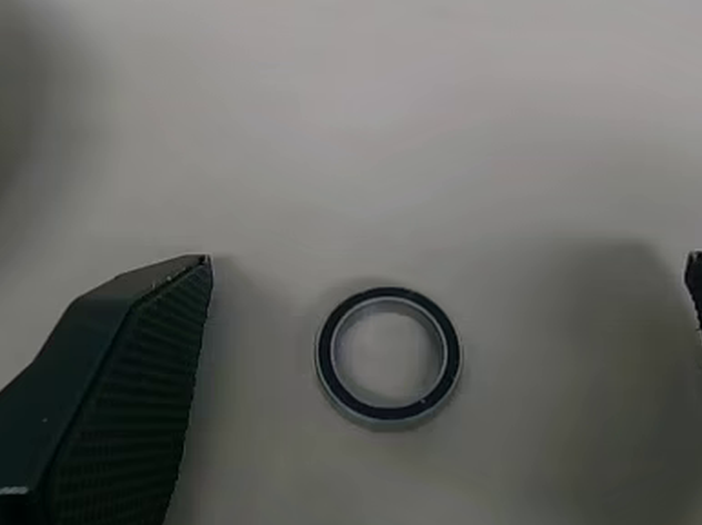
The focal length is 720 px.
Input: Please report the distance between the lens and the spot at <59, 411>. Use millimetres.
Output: ~63 millimetres.
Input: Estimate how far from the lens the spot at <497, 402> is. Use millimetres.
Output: ~100 millimetres.
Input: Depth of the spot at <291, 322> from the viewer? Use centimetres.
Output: ~10.5 centimetres.
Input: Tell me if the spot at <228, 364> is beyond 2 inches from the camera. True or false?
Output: True.
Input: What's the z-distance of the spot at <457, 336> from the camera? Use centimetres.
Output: ~10.4 centimetres.
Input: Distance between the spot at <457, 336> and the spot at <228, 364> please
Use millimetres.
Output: ~33 millimetres.
